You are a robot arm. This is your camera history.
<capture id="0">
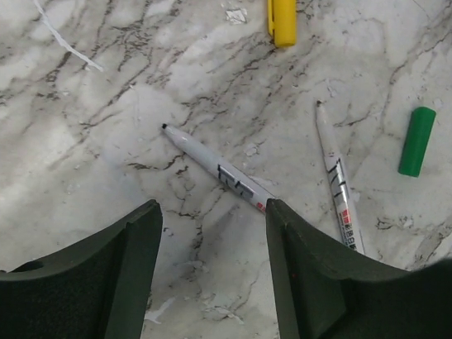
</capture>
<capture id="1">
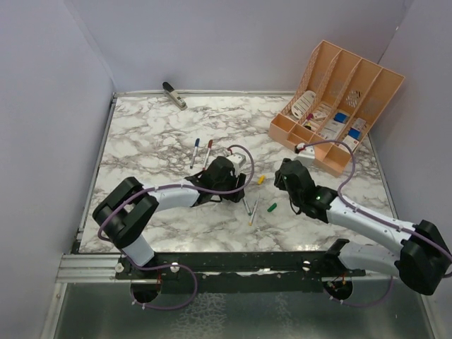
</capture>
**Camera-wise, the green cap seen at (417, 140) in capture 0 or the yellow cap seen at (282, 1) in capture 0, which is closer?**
The yellow cap.

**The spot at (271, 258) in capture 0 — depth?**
0.135 metres.

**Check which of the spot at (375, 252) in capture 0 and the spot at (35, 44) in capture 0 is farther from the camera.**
The spot at (375, 252) in capture 0.

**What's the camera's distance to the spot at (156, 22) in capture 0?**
0.153 metres.

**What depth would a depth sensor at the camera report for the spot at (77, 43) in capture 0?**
0.145 metres.

